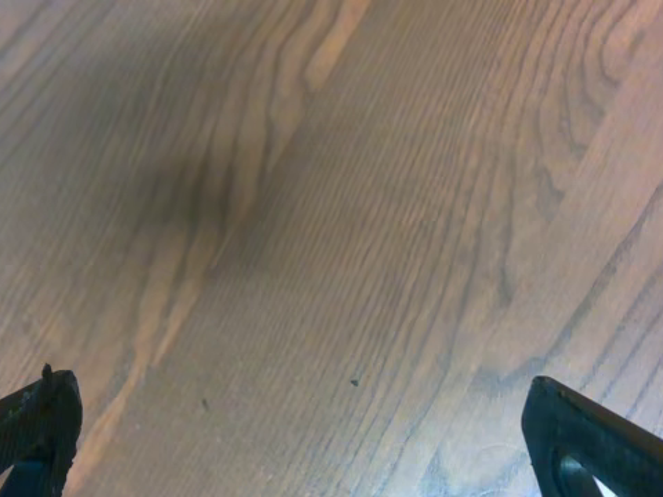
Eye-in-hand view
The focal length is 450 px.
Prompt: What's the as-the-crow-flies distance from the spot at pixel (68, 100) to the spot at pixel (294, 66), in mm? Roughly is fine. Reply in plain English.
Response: The distance is about 184 mm.

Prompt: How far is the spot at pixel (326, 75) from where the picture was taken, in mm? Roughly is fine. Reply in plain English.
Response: Maybe 329 mm.

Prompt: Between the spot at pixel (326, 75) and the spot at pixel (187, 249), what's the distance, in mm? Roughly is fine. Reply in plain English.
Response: Around 162 mm.

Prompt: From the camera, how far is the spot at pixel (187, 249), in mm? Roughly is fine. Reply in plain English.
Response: Approximately 310 mm.

